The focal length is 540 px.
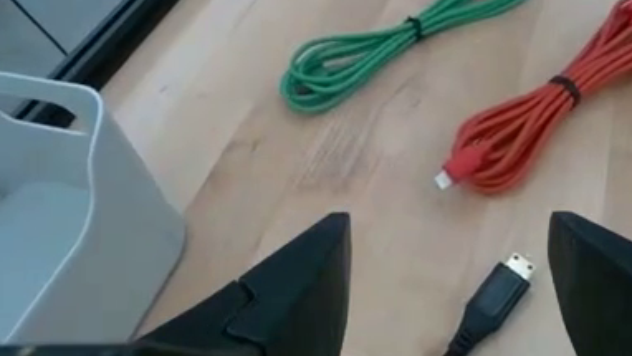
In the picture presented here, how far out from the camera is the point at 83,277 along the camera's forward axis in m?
0.211

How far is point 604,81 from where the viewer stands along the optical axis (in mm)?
232

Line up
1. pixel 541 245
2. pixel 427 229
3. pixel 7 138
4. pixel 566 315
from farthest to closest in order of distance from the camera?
pixel 7 138 > pixel 427 229 > pixel 541 245 > pixel 566 315

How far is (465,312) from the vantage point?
19.8cm

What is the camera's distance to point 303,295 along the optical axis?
0.074 m

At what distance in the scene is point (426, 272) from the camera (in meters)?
0.218

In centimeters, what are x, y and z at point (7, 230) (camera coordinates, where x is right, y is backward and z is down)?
(-15.5, -30.2, 2.6)

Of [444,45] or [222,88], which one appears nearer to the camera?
[444,45]

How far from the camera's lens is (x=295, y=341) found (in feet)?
0.238

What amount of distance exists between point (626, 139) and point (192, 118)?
22.9 centimetres

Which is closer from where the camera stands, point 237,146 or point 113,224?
point 113,224

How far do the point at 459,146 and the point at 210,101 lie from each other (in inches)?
6.22

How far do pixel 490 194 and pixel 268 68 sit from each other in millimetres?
160

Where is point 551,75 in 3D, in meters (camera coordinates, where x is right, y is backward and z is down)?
(0.120, -0.257, -0.052)

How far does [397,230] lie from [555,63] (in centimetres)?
12.3

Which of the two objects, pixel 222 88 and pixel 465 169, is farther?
pixel 222 88

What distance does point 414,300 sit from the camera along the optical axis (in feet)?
0.699

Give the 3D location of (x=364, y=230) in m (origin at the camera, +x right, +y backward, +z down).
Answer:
(0.022, -0.239, 0.023)

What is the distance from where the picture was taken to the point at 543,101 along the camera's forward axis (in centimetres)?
22.8

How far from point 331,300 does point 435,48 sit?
23.3 cm

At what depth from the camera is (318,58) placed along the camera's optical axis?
29.3 cm

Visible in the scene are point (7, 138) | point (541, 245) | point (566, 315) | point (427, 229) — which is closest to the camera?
point (566, 315)

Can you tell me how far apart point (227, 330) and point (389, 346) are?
0.153 m
